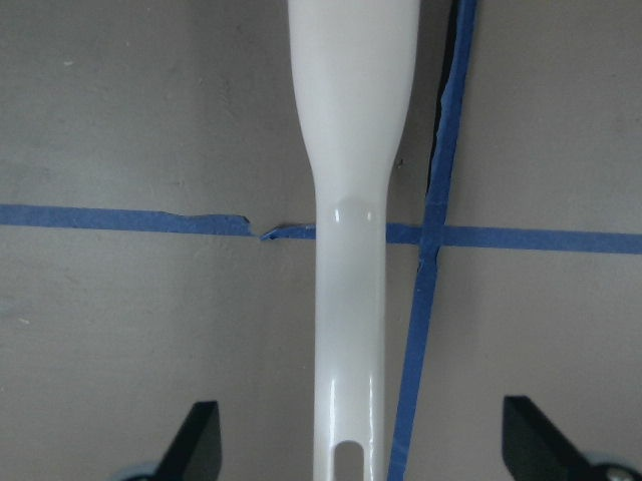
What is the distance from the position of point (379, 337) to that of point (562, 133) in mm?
120

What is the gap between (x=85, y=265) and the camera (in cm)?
21.9

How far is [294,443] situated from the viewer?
25.9cm

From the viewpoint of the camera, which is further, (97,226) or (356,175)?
(97,226)

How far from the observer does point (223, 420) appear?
9.98 inches

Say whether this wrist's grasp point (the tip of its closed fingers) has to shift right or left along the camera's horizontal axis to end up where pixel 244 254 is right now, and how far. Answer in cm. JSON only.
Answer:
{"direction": "left", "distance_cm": 4.9}

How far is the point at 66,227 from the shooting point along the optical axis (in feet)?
0.697

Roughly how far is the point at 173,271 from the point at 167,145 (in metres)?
0.059

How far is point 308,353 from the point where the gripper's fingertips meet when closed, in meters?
0.079

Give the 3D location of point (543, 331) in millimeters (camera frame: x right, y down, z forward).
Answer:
(110, 44, 231)

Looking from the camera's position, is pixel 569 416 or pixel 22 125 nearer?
pixel 22 125

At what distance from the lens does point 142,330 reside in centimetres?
23.3

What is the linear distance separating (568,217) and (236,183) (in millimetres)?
149

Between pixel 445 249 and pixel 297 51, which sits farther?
pixel 445 249

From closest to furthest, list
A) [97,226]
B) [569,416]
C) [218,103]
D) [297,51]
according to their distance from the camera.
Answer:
[297,51] < [218,103] < [97,226] < [569,416]

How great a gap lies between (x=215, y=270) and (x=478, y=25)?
0.502ft

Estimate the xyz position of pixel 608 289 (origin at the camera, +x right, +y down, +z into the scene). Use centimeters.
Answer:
(13.7, 2.2, 22.2)

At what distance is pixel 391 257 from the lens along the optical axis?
8.53 inches

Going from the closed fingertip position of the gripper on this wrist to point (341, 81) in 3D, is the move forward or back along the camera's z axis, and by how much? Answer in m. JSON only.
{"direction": "back", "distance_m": 0.023}

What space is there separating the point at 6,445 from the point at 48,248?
0.432ft

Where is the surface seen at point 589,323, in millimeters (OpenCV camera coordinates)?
(132, 40, 229)

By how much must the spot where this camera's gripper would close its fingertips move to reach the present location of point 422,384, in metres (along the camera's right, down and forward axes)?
(0.040, 0.017, 0.083)

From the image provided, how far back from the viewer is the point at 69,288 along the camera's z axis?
0.735 feet

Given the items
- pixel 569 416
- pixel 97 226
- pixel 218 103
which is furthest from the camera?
pixel 569 416

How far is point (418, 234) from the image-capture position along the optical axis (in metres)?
0.212

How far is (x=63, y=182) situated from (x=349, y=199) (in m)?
0.137

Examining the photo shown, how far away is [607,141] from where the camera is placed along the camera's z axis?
19.6 cm
